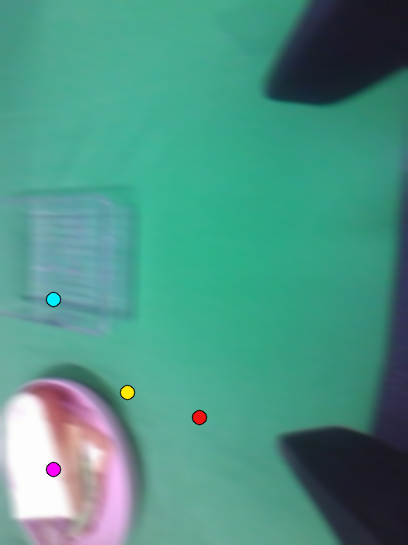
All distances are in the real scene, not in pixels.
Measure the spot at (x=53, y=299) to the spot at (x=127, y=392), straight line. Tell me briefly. ~14.1 cm
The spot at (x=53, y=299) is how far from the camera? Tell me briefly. 56.6 cm.
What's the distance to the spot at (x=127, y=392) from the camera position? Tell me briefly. Roughly 49.7 cm.
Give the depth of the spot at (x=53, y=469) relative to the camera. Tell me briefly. Estimated at 50.5 cm.
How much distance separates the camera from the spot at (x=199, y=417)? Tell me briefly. Maybe 44.7 cm.
